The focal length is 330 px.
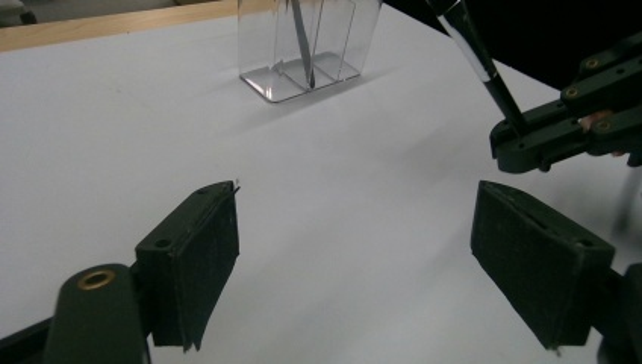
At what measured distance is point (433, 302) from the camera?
0.633 feet

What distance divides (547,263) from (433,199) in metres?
0.19

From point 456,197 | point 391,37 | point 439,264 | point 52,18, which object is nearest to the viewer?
point 439,264

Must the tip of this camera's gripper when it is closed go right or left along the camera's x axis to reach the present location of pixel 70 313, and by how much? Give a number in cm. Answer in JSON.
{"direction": "left", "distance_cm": 5.2}

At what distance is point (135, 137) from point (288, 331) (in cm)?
18.1

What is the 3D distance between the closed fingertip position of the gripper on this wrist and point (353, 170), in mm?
149

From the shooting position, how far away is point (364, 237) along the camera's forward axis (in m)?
0.22

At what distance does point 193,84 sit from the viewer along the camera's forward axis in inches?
11.84

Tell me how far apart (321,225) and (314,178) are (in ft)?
0.14

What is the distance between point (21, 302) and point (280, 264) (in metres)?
0.13

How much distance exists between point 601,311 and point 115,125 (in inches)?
11.35

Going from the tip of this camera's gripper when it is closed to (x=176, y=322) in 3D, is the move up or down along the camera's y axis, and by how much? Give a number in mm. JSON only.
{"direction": "down", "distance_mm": 22}

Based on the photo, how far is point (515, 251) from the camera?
7.8cm

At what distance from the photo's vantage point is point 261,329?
0.17 metres

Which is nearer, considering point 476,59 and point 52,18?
point 476,59

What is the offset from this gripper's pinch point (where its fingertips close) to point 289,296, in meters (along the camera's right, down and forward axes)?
(-0.027, 0.057, 0.069)

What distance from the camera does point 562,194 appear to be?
28.3 cm

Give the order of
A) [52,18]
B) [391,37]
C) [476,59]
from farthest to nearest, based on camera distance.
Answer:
[52,18]
[391,37]
[476,59]

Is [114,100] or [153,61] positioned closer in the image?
[114,100]

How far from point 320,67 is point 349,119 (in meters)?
0.06

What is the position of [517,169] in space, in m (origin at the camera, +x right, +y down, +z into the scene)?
(0.110, -0.007, 0.182)

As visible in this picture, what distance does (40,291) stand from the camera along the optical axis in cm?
16.1

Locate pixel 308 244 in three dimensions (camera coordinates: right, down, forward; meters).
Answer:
(-0.007, 0.040, 0.205)

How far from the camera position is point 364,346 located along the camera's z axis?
0.556ft

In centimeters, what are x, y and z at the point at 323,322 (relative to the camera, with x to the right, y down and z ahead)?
(0.2, 7.5, 17.4)

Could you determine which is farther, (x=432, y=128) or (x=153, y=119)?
(x=432, y=128)

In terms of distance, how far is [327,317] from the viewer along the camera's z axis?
17.6cm
